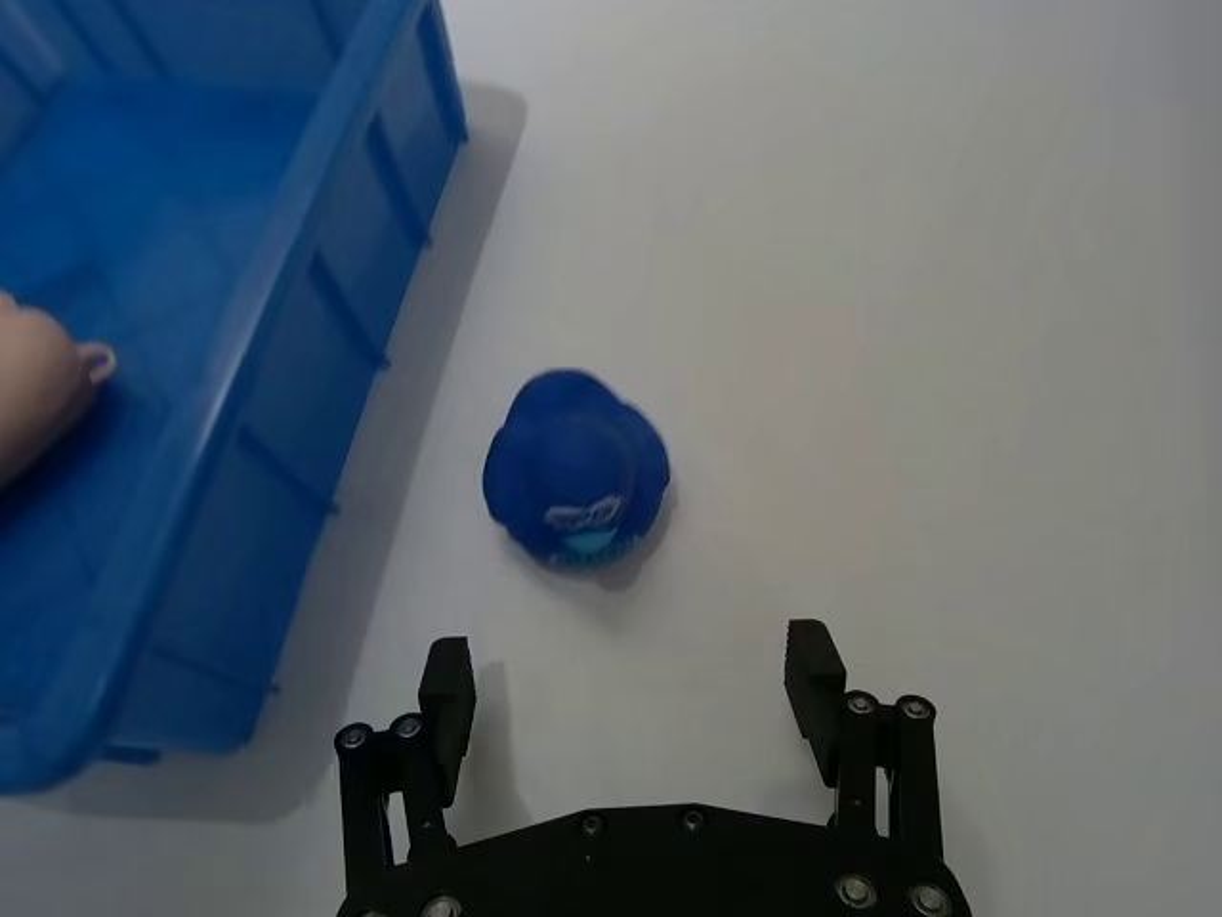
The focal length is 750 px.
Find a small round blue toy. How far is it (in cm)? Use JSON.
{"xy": [575, 476], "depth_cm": 16.6}
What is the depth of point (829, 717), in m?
0.15
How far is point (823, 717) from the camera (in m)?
0.15
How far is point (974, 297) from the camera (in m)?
0.23
